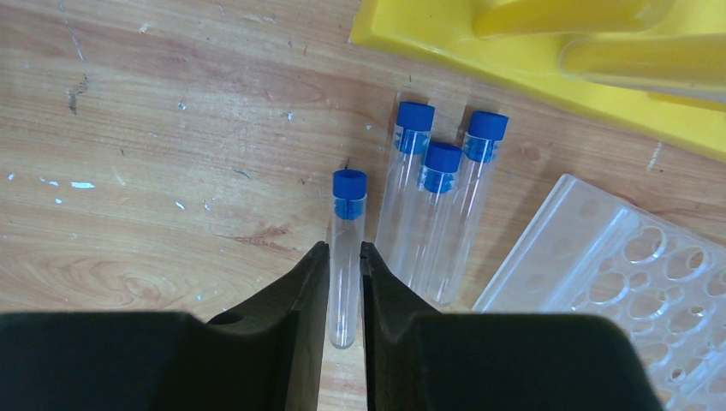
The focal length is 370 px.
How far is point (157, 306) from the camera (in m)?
0.17
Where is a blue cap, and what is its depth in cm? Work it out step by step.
Location: (414, 119)
Opposite edges: (398, 113), (432, 119)
Size in the image = sqrt((432 - 398)^2 + (119 - 113)^2) = 35 px
Physical size ≈ 1.2 cm
Distance from the camera = focal length * physical size / size in the image = 370 * 1.2 / 35 = 12.7 cm
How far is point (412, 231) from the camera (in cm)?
15.2
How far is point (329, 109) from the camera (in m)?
0.14
